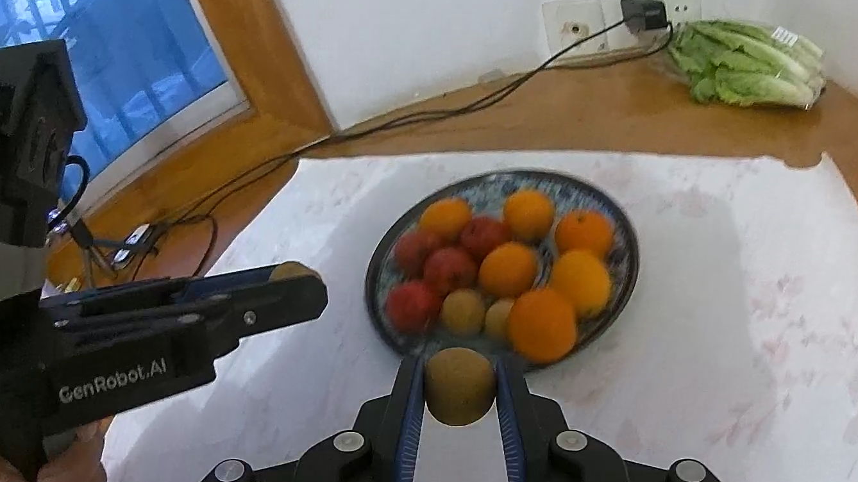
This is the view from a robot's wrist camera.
Is the small brownish-yellow fruit near (x=460, y=377) or the plugged charger near (x=641, y=12) the nearer one?
Answer:
The small brownish-yellow fruit
Say which is more distant from the camera: the blue patterned plate near (x=488, y=191) or the orange near (x=542, y=319).
Answer:
The blue patterned plate
the orange near (x=542, y=319), width
Answer:
3.2 centimetres
